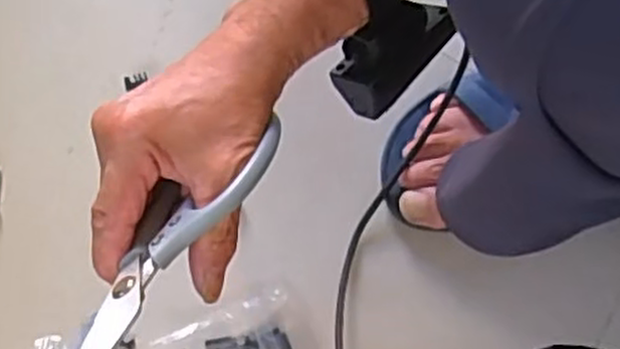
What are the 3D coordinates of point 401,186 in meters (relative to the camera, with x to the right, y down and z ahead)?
(0.060, 0.008, 0.531)

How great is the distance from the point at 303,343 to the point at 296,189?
103 mm

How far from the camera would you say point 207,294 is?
0.35 meters

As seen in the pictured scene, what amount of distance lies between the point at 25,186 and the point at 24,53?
9.8 centimetres

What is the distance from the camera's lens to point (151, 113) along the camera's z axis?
338 mm

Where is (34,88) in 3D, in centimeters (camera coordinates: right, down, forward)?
(-19.5, -6.1, 51.1)

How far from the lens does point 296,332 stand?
0.51m

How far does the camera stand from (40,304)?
0.48m

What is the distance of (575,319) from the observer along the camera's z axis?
0.55 m

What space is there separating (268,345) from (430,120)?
0.19 meters

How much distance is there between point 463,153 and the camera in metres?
0.36

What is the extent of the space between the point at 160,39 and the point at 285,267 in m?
0.18

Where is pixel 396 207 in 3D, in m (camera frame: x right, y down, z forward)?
(0.056, 0.022, 0.531)

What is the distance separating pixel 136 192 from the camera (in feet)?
1.11

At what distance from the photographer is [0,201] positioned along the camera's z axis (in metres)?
0.49

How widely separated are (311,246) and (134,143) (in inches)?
8.47

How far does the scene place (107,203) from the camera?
1.109ft

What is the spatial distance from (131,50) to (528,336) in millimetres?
339
